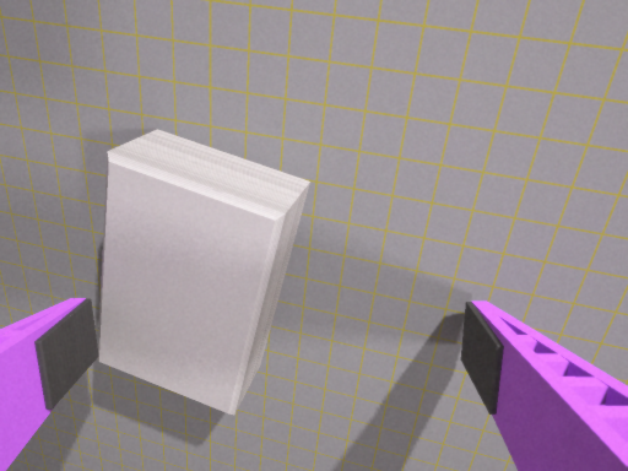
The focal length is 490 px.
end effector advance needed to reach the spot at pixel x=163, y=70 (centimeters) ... 1.1
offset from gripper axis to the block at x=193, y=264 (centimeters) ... 1.6 to the left, then 1.7 up
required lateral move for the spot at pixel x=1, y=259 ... left
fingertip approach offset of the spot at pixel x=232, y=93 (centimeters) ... 0.8
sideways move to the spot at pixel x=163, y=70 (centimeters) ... 2.4 to the left
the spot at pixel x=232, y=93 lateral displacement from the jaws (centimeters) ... 0.9 to the left
